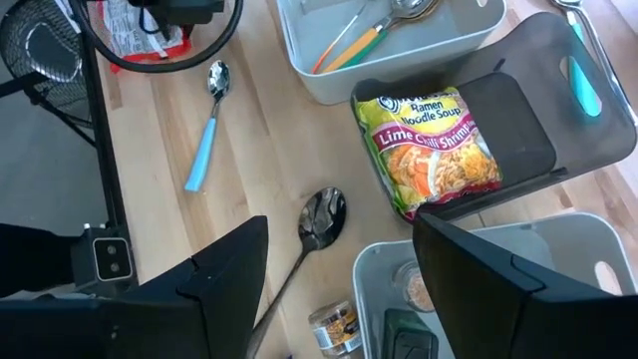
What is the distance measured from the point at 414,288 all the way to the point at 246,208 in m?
0.19

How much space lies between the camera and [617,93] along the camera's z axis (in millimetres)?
327

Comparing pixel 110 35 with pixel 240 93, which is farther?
pixel 110 35

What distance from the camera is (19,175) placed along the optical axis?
1.32 metres

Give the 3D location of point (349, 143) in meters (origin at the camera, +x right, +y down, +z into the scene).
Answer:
(0.036, -0.036, 0.352)

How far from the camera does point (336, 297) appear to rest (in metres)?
0.32

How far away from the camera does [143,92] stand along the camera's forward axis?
0.40 m

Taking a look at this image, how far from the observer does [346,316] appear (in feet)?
0.93

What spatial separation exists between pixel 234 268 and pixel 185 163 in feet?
1.07

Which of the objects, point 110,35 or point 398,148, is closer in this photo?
point 398,148

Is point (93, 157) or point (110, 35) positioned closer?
point (110, 35)

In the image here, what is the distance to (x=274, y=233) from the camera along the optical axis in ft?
1.12

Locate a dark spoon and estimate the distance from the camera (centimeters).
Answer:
(322,214), 31.1 centimeters

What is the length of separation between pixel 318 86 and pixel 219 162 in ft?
0.47

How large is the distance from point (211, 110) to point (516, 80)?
34.1 cm

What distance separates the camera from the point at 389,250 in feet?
0.95

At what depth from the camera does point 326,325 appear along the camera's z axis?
0.921 feet

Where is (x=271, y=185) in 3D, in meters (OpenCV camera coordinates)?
(-0.048, 0.011, 0.353)
